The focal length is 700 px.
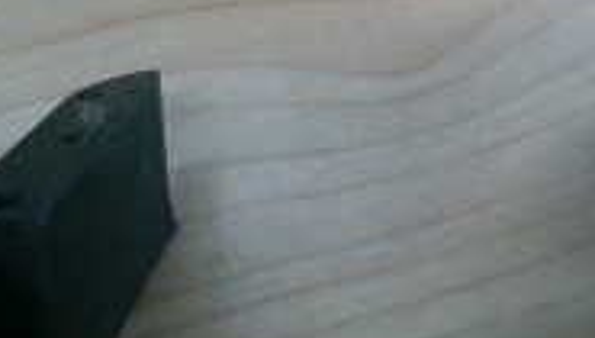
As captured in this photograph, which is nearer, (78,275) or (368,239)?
(78,275)

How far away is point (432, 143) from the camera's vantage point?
0.107m

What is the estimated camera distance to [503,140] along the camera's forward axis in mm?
106

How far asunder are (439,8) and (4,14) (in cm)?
7.4

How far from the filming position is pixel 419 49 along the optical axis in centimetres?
11.3

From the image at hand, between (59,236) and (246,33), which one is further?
(246,33)

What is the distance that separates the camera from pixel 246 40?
0.381 feet

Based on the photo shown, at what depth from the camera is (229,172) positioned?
0.353ft

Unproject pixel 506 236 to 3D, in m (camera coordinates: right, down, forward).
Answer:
(0.031, 0.010, 0.101)

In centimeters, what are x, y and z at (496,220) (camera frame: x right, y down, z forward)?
(2.9, 0.7, 10.2)

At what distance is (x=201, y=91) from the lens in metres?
0.113

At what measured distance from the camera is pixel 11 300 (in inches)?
2.58

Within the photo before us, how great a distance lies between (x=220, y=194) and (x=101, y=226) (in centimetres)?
3.3

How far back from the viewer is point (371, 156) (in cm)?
10.7

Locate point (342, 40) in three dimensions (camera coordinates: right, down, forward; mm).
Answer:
(8, -22, 115)

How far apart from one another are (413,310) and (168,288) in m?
0.034

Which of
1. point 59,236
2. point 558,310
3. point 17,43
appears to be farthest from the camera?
point 17,43

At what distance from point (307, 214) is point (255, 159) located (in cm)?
1.2

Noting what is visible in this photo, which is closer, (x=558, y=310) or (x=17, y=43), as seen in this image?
(x=558, y=310)

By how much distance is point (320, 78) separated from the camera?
112 millimetres

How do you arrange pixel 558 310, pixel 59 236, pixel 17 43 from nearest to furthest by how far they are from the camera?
pixel 59 236 < pixel 558 310 < pixel 17 43

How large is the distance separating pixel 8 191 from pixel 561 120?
3.13 inches
